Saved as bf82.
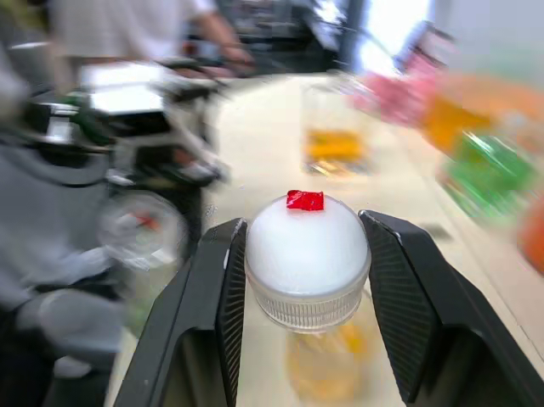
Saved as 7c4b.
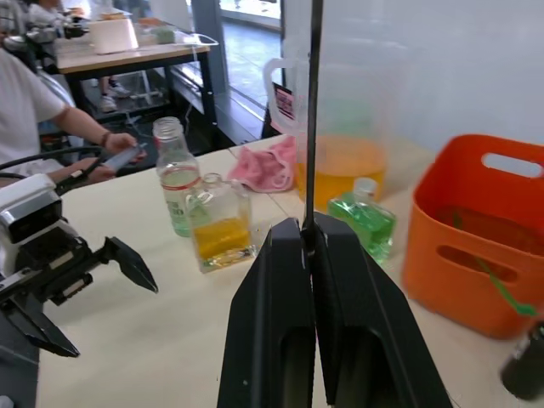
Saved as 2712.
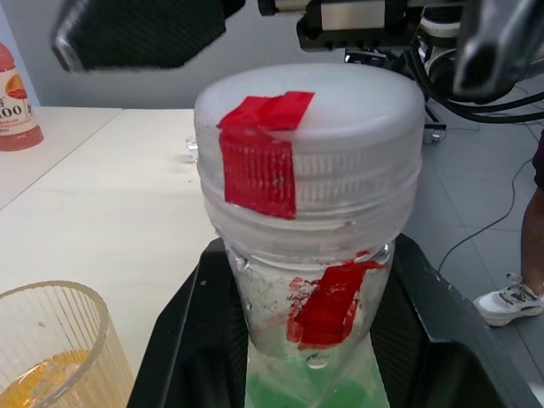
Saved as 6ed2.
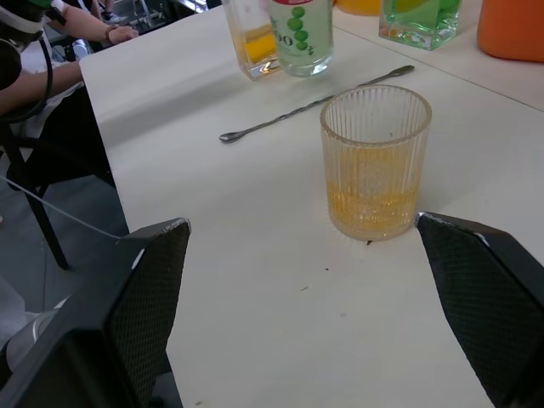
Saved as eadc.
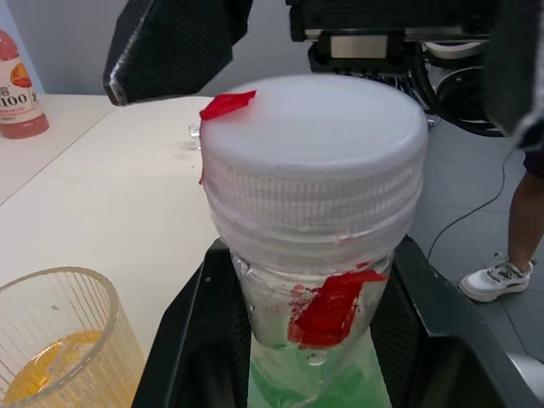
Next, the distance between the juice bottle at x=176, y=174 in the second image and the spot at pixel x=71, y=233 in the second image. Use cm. From the juice bottle at x=176, y=174 in the second image to the spot at pixel x=71, y=233 in the second image it is 19.6 centimeters.
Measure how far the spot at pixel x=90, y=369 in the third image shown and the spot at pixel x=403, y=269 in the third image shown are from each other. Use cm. The spot at pixel x=90, y=369 in the third image shown and the spot at pixel x=403, y=269 in the third image shown sit about 13.2 centimeters from each other.
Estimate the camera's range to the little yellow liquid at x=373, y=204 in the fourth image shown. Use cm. The little yellow liquid at x=373, y=204 in the fourth image shown sits 23.6 centimeters from the camera.
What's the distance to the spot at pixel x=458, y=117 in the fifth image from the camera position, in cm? The camera is separated from the spot at pixel x=458, y=117 in the fifth image by 20.9 centimeters.
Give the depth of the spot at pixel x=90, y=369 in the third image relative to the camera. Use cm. The depth at the spot at pixel x=90, y=369 in the third image is 13.7 centimeters.
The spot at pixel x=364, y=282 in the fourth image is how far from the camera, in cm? From the lens, the spot at pixel x=364, y=282 in the fourth image is about 22.6 centimeters away.
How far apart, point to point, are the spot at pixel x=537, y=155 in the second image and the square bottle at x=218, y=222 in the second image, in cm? The segment joining the spot at pixel x=537, y=155 in the second image and the square bottle at x=218, y=222 in the second image has a length of 45.4 centimeters.
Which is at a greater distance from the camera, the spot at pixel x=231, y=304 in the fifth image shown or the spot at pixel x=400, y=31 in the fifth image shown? Of the spot at pixel x=231, y=304 in the fifth image shown and the spot at pixel x=400, y=31 in the fifth image shown, the more distant from the viewpoint is the spot at pixel x=400, y=31 in the fifth image shown.
